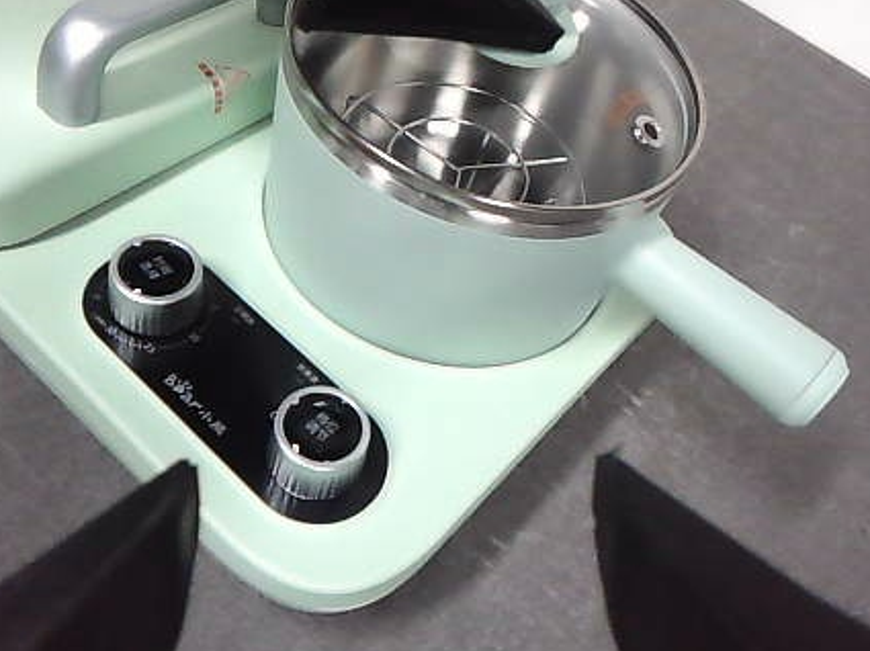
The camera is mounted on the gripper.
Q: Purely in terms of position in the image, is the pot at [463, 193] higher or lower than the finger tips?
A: The pot at [463, 193] is higher in the image.
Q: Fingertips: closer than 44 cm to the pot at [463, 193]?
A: Yes
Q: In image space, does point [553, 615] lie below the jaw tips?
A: Yes.
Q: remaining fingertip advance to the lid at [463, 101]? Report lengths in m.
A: 0.282 m forward.
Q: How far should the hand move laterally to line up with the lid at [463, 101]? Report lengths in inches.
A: 1.1 in to the right, more or less.
